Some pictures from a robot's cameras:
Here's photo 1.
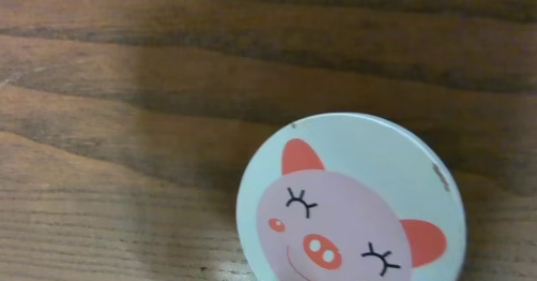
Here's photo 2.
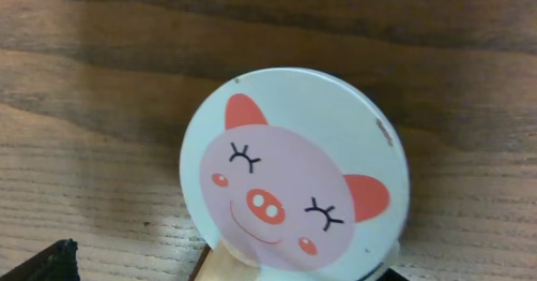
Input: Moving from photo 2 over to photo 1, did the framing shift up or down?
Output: up
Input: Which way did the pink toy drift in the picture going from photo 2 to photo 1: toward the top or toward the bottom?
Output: toward the bottom
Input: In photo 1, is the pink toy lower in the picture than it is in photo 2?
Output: yes
